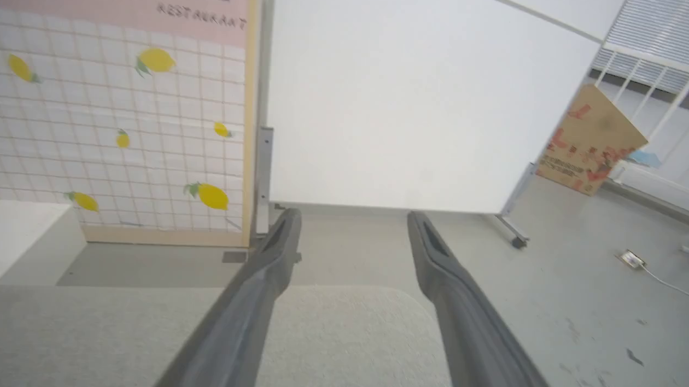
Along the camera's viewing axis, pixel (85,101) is 59 cm out.
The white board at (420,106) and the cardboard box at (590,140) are 178 cm apart.
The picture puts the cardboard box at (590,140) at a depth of 190 cm.
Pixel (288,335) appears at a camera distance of 34 cm.
